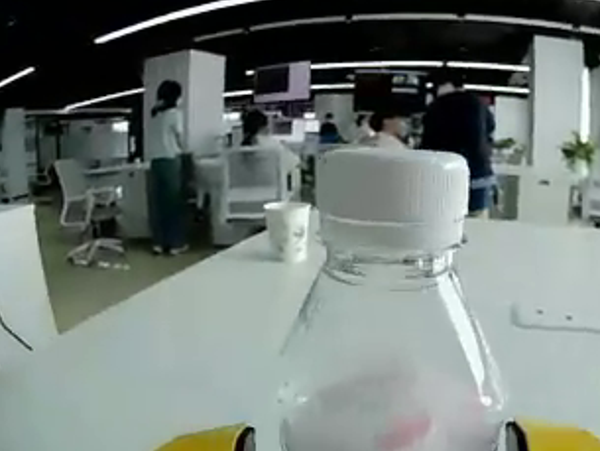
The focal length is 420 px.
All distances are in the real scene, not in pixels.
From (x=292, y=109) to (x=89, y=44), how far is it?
304.8 cm

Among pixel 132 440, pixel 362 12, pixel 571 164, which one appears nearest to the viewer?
pixel 132 440

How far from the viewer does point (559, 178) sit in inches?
102.76

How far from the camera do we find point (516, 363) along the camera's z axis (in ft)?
0.986

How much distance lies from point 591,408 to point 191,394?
11.65 inches

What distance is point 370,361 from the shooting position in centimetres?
7.8

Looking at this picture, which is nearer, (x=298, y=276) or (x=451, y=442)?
(x=451, y=442)

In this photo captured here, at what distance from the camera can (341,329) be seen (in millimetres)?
82

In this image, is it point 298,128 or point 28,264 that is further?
point 298,128

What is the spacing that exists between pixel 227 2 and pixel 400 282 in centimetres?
450.4

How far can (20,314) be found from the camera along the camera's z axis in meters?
1.428

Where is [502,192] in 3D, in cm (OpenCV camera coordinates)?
(155.0, -27.6, 294.7)

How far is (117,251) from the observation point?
138.43 inches

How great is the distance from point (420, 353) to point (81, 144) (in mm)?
5959

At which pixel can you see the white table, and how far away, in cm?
(91, 418), 25.4 cm

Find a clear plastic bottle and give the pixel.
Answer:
[390, 418]

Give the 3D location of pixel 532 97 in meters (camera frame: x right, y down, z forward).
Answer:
(2.949, -1.730, 4.653)

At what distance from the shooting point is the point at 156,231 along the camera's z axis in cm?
332.9

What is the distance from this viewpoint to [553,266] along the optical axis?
542 millimetres
